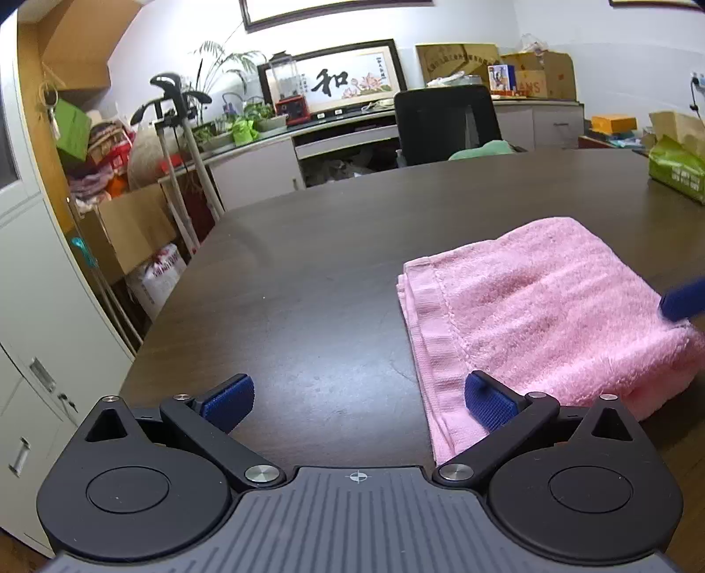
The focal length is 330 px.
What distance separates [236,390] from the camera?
0.394ft

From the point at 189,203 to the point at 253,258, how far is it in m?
1.436

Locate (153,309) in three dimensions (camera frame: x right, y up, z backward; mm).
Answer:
(-990, -49, -1352)

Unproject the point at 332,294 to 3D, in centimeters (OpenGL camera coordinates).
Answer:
(-2.3, 0.4, -26.8)

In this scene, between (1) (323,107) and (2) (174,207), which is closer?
(2) (174,207)

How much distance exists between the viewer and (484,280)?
211 mm

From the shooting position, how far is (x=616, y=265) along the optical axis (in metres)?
0.181

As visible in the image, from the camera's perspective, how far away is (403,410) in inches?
6.48

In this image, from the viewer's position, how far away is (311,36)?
1.516m

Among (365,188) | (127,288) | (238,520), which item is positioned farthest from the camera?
(127,288)

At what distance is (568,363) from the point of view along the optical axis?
5.82 inches

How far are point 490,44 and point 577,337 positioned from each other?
2383mm

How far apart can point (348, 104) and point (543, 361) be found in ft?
6.625

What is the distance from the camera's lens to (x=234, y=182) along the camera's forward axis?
1426 mm

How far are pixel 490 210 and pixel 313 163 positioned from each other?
4.509 ft

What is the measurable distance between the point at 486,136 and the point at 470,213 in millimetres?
1154

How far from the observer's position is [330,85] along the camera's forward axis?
1.695 metres

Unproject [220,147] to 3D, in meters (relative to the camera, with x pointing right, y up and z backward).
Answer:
(-0.701, 0.758, -1.410)

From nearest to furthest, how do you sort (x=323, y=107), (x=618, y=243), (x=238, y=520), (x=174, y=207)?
(x=238, y=520), (x=618, y=243), (x=174, y=207), (x=323, y=107)

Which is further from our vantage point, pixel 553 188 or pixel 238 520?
pixel 553 188

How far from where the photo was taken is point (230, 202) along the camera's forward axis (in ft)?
4.836

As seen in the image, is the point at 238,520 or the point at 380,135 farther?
the point at 380,135

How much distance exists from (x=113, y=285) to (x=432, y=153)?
1.536 meters
